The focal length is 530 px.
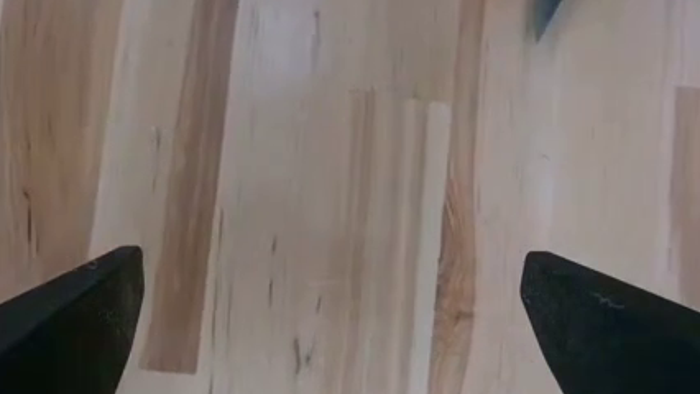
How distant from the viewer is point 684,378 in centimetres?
7.5

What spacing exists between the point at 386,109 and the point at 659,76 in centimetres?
11.7

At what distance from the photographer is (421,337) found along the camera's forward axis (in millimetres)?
210

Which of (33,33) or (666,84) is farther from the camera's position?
(666,84)

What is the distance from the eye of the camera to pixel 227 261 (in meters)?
0.197

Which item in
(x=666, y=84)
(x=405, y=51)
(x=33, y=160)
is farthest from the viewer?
(x=666, y=84)

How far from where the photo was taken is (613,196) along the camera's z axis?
0.749ft

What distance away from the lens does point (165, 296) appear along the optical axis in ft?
0.629

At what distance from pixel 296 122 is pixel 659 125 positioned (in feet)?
0.493

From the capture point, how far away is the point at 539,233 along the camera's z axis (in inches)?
8.72

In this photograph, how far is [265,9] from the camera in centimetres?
20.5

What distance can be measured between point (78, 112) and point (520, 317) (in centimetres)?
18.8

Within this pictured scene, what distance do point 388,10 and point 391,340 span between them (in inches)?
5.10

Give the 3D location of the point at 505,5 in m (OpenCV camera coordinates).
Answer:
(0.062, -0.078, 0.224)

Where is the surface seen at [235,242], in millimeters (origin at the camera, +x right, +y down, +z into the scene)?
(-44, 17, 198)

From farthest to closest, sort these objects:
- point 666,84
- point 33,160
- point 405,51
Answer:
1. point 666,84
2. point 405,51
3. point 33,160

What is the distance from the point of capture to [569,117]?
0.226 metres

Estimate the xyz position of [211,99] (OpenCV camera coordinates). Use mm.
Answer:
(-54, -37, 199)

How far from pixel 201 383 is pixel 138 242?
57 millimetres

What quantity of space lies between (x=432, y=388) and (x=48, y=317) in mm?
167

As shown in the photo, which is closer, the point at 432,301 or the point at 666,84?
the point at 432,301

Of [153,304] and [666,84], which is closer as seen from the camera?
[153,304]

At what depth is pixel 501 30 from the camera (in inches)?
8.78
